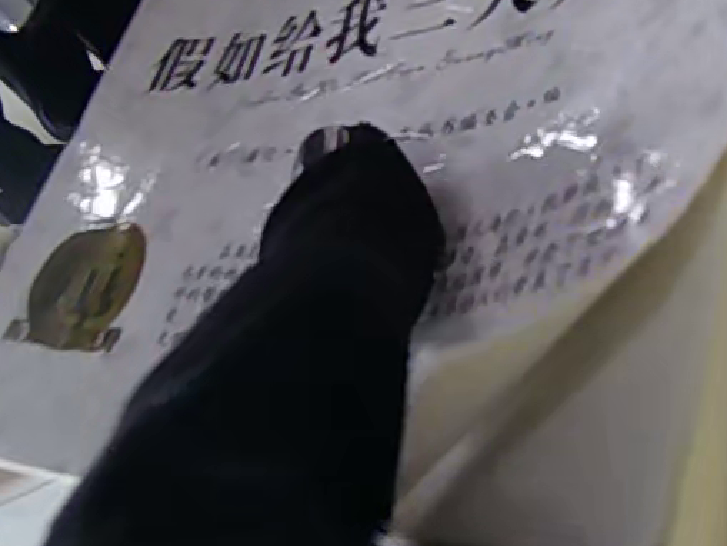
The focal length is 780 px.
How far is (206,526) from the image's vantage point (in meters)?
0.06

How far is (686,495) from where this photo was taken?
3.12 inches

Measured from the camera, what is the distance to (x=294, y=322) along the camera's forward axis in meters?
0.08

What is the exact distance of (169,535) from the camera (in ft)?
0.20

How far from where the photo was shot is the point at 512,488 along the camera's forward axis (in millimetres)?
92

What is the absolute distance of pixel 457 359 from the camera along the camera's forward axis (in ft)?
0.33

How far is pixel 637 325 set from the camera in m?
0.09

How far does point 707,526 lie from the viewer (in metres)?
0.08

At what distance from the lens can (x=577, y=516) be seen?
0.281ft
